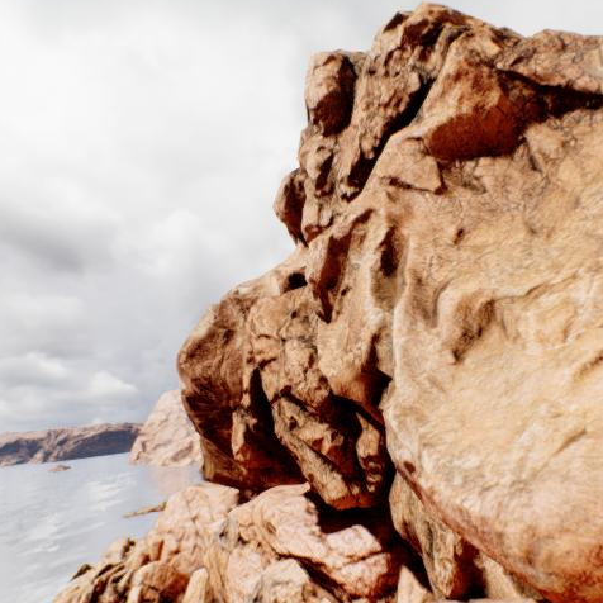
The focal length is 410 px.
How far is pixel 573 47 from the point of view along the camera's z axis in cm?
1516

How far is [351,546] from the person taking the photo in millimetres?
15527

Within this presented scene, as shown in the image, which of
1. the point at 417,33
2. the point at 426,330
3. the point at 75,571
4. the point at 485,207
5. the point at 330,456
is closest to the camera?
the point at 426,330

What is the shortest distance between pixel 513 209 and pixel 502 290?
14.6 feet

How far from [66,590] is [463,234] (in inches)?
1944

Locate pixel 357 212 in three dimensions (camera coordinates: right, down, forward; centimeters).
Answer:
(172, -262, 1216)

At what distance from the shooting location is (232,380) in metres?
27.1

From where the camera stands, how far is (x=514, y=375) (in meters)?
6.85

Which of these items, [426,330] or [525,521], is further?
[426,330]

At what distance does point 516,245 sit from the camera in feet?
32.3

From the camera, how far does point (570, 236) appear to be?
911 cm

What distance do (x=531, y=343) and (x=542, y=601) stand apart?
574cm

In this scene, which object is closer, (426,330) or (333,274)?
(426,330)

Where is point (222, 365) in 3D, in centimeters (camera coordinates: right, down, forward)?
(-522, 438, 2765)

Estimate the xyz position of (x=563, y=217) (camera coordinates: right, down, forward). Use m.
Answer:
(6.70, -2.14, 9.93)

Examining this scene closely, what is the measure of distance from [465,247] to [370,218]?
2.87m

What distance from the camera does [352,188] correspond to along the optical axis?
16466 millimetres

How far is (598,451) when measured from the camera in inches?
196

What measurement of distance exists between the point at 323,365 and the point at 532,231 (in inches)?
268

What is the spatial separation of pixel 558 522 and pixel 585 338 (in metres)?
3.37

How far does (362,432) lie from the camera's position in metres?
12.5

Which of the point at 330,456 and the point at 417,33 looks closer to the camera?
the point at 330,456

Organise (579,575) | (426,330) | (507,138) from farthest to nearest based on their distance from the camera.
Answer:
(507,138) → (426,330) → (579,575)
